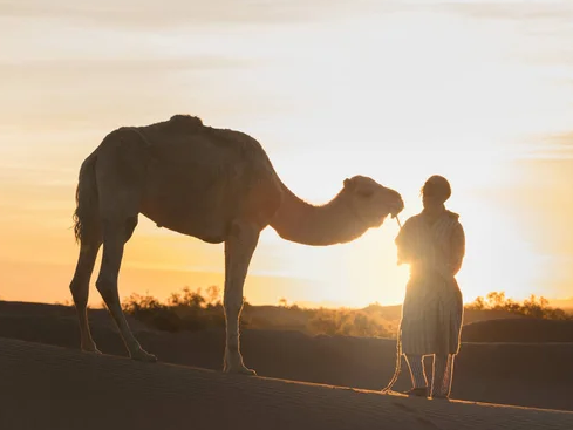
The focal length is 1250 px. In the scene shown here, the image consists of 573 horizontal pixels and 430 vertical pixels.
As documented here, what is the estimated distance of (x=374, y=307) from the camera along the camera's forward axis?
6597 cm

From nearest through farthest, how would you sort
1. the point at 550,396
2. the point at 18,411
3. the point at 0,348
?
the point at 18,411 < the point at 0,348 < the point at 550,396

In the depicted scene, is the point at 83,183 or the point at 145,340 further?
the point at 145,340

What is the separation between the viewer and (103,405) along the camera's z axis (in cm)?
1213

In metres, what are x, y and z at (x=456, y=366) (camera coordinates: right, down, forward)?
(3.88, 3.46, 28.58)

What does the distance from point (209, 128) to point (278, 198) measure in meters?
1.24

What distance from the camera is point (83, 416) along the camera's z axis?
1175cm

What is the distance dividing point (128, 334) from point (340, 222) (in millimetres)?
3629

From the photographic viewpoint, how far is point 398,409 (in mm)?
13252

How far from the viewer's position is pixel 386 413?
13.0m

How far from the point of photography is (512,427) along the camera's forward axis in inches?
523

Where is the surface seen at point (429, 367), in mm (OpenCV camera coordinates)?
(1782, 1899, 15587)

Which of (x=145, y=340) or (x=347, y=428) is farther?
(x=145, y=340)

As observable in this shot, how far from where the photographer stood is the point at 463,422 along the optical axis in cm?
1303

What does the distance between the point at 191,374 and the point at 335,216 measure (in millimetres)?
3651

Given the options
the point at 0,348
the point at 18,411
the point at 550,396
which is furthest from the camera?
the point at 550,396

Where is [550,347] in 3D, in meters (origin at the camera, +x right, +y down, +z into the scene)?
(6.12, 3.08, 29.01)

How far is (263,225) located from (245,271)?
0.81 m

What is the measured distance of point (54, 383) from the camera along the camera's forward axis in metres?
12.8

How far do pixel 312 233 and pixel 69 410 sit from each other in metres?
5.65

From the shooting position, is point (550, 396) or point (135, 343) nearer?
point (135, 343)

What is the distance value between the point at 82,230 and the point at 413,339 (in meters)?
4.24

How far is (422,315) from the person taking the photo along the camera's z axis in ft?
48.1
